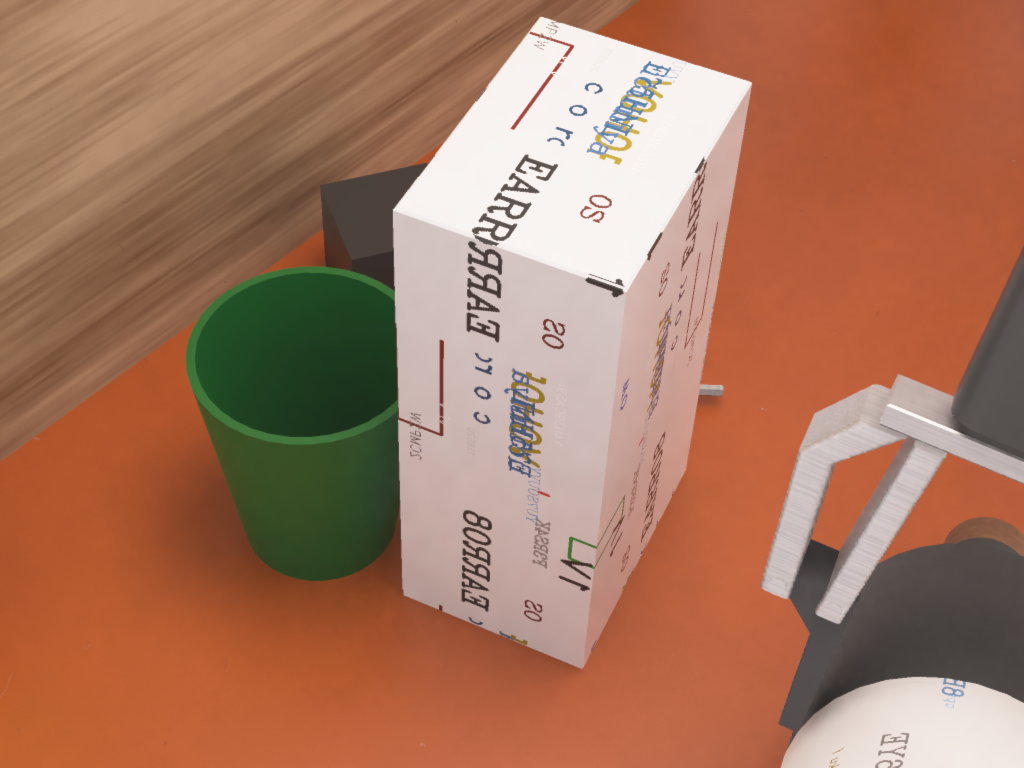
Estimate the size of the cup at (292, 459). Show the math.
Physical span ≈ 10.9 cm
Edge pixels: (288, 268), (296, 578)
Span in the image = √((296 − 288)² + (578 − 268)²) = 310 px
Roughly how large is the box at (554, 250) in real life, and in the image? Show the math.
Physical span ≈ 20.5 cm
Edge pixels: (489, 630), (592, 33)
Span in the image = √((592 − 489)² + (630 − 33)²) = 606 px
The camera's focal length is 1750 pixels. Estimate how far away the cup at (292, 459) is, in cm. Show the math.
Distance = focal length × physical span / span in the image = 1750 × 10.9 / 310 = 61.5 cm
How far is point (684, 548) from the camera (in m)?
0.625
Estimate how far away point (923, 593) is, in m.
0.494
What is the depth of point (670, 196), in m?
0.477
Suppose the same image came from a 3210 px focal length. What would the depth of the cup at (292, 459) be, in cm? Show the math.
Distance = focal length × physical span / span in the image = 3210 × 10.9 / 310 = 112.9 cm
